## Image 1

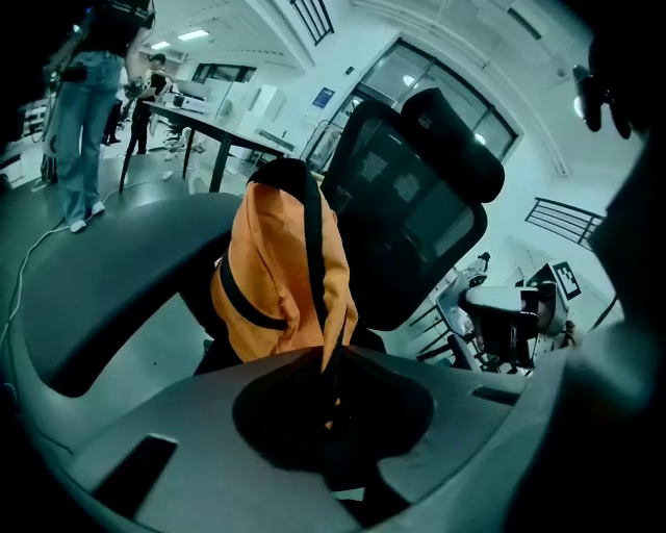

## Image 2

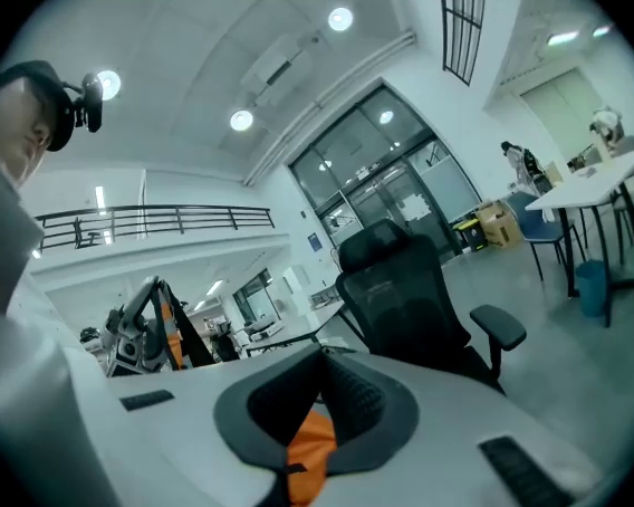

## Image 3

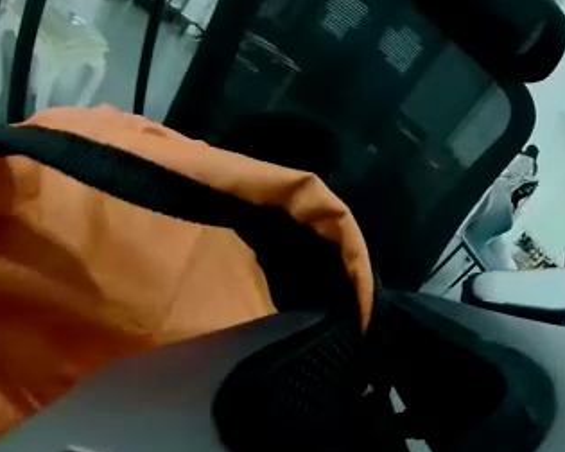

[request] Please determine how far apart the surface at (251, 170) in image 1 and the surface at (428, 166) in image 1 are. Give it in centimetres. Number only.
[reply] 334
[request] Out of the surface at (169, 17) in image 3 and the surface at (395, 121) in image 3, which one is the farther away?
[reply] surface at (169, 17) in image 3
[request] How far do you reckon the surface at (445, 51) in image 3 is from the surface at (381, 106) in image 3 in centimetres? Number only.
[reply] 13
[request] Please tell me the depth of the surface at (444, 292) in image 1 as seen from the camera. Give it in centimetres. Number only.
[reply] 147
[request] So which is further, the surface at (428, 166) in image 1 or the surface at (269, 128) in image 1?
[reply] surface at (269, 128) in image 1
